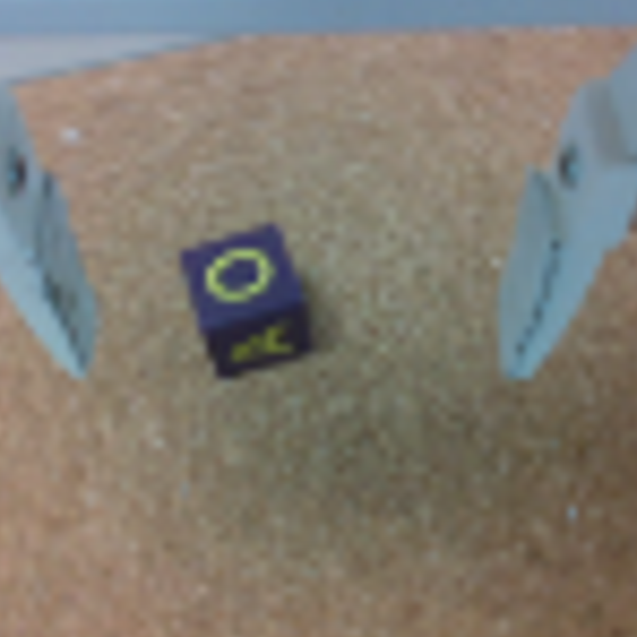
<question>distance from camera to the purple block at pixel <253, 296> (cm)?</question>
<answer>approx. 28.7 centimeters</answer>
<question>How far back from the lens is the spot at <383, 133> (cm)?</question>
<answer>approx. 36.8 centimeters</answer>
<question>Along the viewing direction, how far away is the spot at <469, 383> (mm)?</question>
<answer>approx. 306 millimeters</answer>
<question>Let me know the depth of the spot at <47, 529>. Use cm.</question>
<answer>approx. 28.7 centimeters</answer>
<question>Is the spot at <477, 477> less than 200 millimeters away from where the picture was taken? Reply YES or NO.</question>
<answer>NO</answer>
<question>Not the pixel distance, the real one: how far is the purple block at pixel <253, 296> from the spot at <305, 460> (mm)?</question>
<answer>approx. 56 millimeters</answer>
